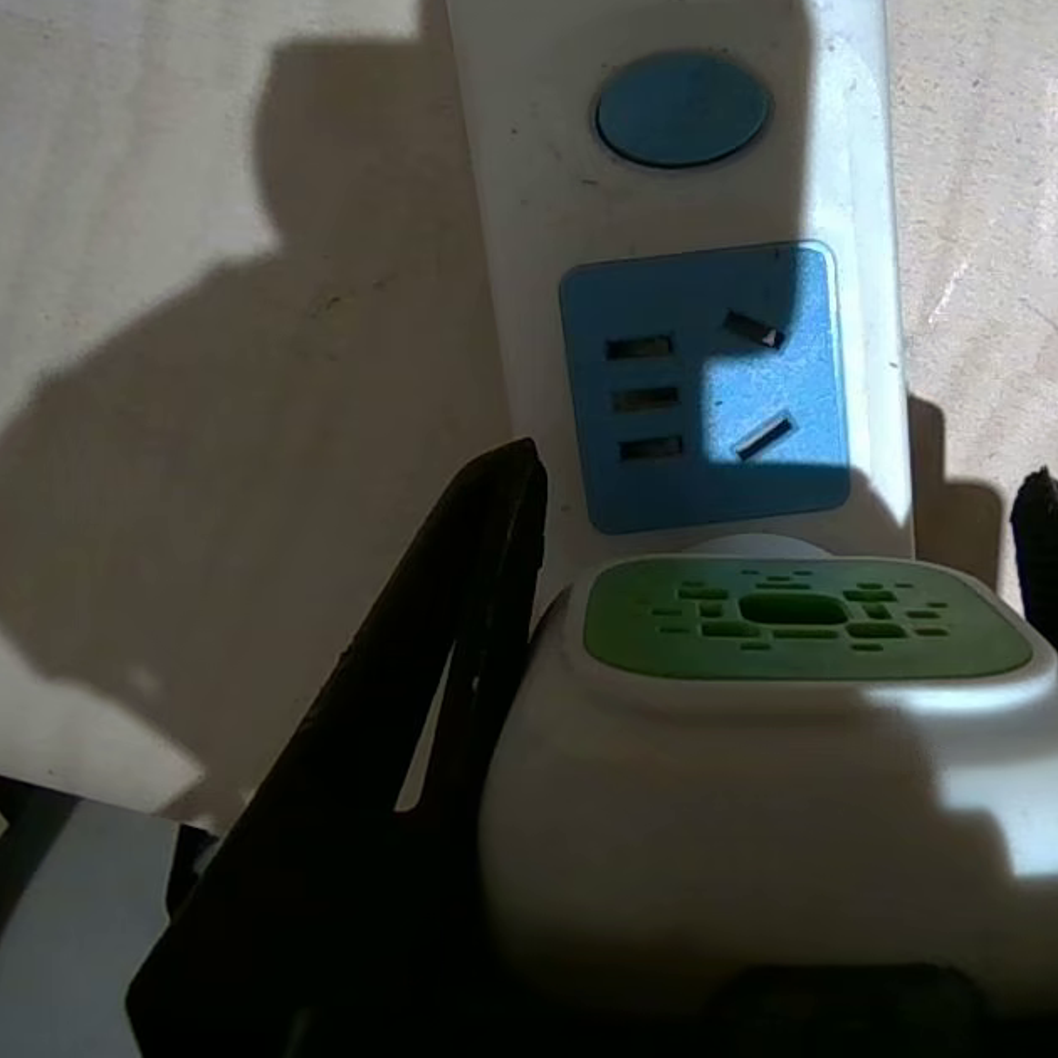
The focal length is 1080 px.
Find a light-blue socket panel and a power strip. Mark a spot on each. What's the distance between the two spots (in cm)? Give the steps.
Light-blue socket panel: at (702, 383), depth ≈ 12.1 cm
Power strip: at (682, 232), depth ≈ 12.0 cm
Gap in the image plane ≈ 1.7 cm
Depth gap = 12.1 − 12.0 = 0.1 cm
Distance = √(gap in the image plane² + depth gap²) = √(1.7² + 0.1²) = 1.7 cm
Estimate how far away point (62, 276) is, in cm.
14.9
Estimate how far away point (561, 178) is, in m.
0.119
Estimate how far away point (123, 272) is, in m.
0.150
